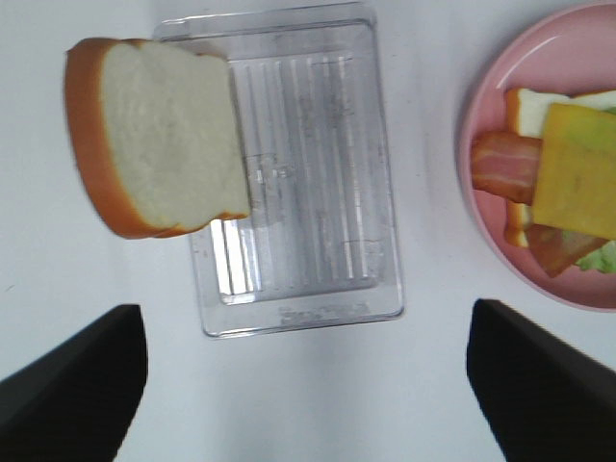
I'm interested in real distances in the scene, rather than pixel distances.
how far is it the spot at pixel 204,246 to the spot at pixel 134,328
23.3 cm
Where along the depth axis is the spot at pixel 204,246, counting from the camera?
34.1 cm
What depth does the camera see the spot at pixel 381,114 at?
34.0 cm
